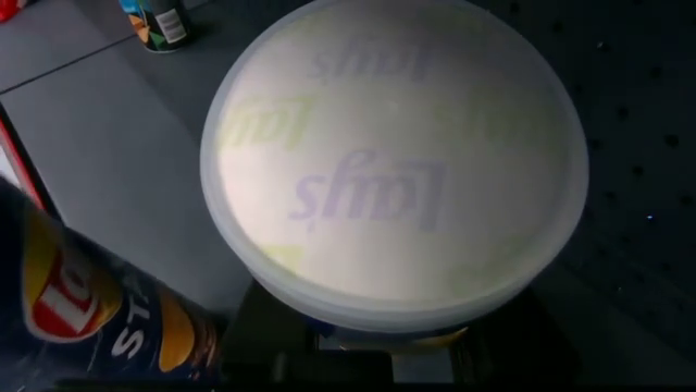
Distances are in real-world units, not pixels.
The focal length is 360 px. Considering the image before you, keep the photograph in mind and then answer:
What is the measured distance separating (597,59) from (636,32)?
0.064 ft

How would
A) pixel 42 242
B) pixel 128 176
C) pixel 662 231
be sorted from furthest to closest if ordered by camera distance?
pixel 128 176 > pixel 662 231 > pixel 42 242

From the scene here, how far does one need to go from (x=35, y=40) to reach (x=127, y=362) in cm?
56.0

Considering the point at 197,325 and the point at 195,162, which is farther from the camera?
the point at 195,162

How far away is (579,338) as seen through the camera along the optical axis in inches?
10.04

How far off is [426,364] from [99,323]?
191mm

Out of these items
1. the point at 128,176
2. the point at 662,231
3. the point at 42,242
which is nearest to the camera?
the point at 42,242

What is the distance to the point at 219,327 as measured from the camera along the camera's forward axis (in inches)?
10.58

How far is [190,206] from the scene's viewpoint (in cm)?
33.1

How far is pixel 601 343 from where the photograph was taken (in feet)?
0.829

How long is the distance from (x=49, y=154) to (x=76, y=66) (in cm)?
15.3

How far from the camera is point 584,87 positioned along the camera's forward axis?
0.648ft

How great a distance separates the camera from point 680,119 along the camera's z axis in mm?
173

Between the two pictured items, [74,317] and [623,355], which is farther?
[623,355]

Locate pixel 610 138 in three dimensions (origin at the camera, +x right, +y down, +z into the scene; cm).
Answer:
(15.0, -3.5, 20.2)

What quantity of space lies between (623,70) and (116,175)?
1.338ft

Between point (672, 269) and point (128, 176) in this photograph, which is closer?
point (672, 269)

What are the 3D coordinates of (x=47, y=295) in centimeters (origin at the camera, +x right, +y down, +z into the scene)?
(-9.1, 2.9, 11.1)

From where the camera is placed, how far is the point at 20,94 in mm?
430

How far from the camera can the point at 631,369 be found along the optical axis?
0.244 m

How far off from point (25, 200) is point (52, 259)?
20mm

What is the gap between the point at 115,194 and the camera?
1.124ft

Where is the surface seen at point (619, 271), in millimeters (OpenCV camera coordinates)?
(187, 48, 244)
